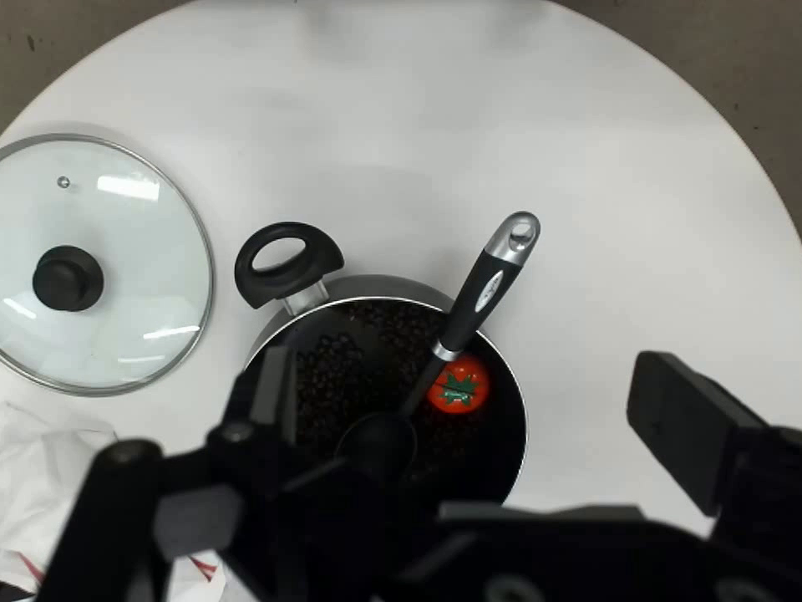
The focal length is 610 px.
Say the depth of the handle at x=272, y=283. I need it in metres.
0.468 m

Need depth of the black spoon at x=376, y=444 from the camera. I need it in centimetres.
53.5 cm

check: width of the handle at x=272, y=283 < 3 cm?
no

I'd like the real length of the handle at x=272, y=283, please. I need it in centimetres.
8.0 cm

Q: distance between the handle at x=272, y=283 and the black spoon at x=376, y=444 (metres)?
0.175 m

